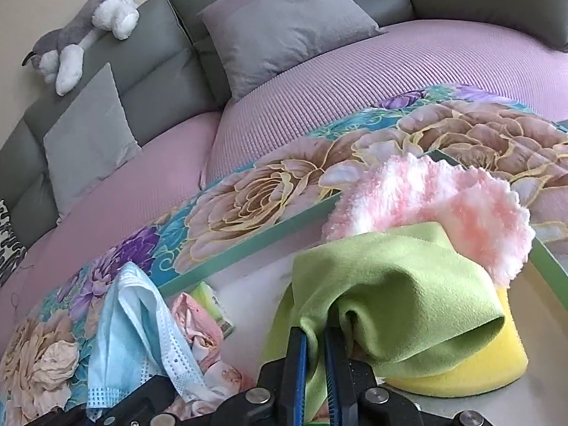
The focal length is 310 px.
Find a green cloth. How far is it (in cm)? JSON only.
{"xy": [394, 297], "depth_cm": 10.0}
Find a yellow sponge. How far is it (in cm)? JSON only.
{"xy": [479, 372], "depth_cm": 11.0}
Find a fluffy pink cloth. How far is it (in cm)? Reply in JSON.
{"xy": [429, 197], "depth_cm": 16.1}
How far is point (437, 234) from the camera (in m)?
0.131
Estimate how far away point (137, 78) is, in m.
0.770
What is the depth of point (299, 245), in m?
0.228
